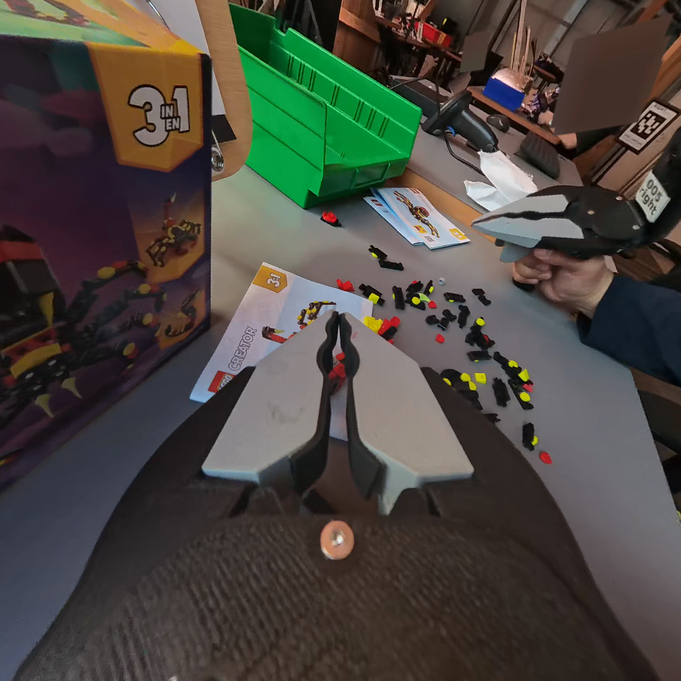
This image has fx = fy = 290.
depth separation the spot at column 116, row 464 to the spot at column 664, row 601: 5 cm
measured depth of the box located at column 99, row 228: 9 cm
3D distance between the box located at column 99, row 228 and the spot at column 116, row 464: 11 cm
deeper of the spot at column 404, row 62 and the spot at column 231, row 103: The spot at column 404, row 62
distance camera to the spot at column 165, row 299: 13 cm
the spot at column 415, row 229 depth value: 38 cm
